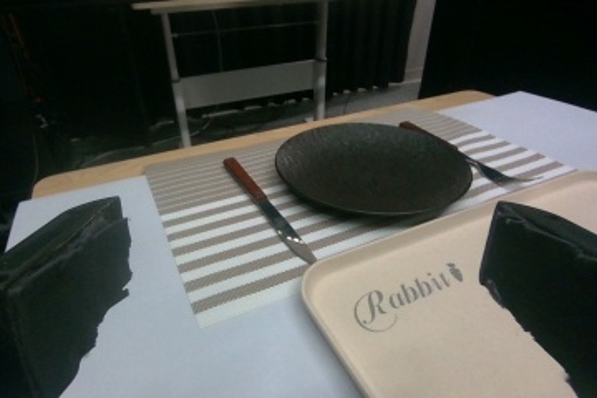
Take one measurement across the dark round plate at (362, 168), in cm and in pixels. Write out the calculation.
Real size ≈ 20.2 cm
Edges: (277, 169), (470, 169)
Size in the image = 470 − 277 = 193 px
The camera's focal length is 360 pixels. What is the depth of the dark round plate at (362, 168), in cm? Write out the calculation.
Distance from the camera = focal length × real size / size in the image = 360 × 20.2 / 193 = 37.7 cm
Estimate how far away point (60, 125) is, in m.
1.847
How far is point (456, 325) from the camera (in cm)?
24.0
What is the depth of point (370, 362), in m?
0.222
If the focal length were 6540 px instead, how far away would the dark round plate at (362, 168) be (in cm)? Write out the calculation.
Distance from the camera = focal length × real size / size in the image = 6540 × 20.2 / 193 = 684.5 cm
